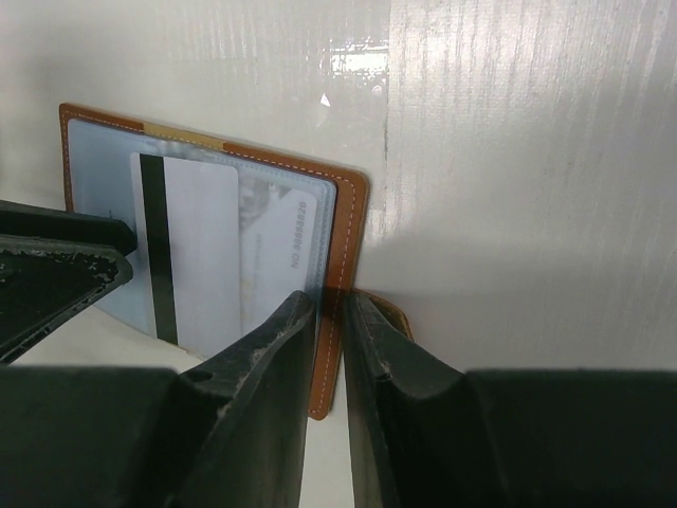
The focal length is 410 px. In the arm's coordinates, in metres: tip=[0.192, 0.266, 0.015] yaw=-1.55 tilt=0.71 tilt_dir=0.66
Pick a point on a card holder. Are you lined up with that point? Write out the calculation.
Card holder: at (346, 224)
Where the gripper would land, going straight down: (338, 296)
Error right in the picture ≈ 0.005 m
Error up in the picture ≈ 0.028 m
Picture right, in the arm's axes = (cos(yaw), sin(yaw)) = (cos(-1.55), sin(-1.55)) = (0.021, -1.000)
Picture up, in the arm's axes = (-sin(yaw), cos(yaw)) = (1.000, 0.021)
Move = error right * picture right + error up * picture up = 0.005 * (0.021, -1.000) + 0.028 * (1.000, 0.021) = (0.028, -0.004) m
New position = tip + move = (0.192, 0.266) + (0.028, -0.004) = (0.220, 0.262) m
Length of the move = sqrt(0.028^2 + (-0.004)^2) = 0.028 m
Lined up (within 0.02 m)? 0.028 >= 0.02, so no
